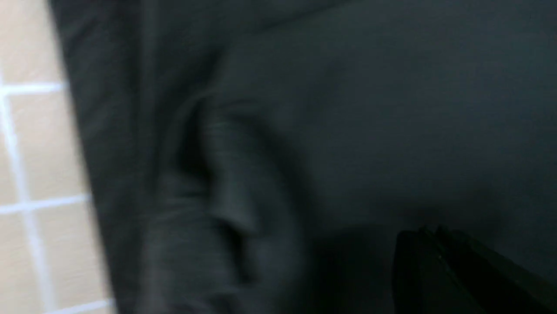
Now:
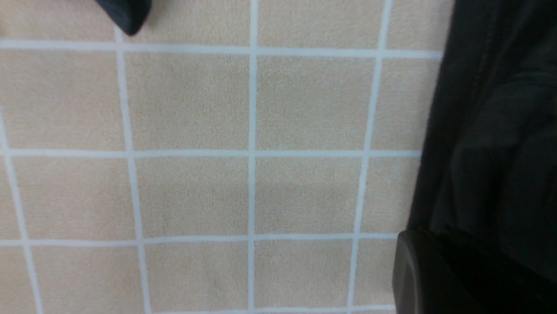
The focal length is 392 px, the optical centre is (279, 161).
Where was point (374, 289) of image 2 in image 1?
out of view
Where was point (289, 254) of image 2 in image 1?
out of view
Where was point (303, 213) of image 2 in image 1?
out of view
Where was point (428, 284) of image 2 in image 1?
on the gripper
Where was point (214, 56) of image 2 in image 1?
out of view
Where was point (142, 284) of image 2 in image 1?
out of view
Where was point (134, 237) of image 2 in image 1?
out of view
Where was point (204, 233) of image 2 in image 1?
out of view
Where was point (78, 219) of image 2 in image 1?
out of view
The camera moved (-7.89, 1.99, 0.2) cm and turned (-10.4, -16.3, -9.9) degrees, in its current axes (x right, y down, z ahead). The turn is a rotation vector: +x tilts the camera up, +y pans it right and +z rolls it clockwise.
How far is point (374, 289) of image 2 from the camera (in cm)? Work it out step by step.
In image 1: out of view, so can't triangulate
Estimated depth ≈ 18.4 cm
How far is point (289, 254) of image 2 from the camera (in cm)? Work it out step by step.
In image 1: out of view, so can't triangulate
Estimated depth ≈ 17.5 cm
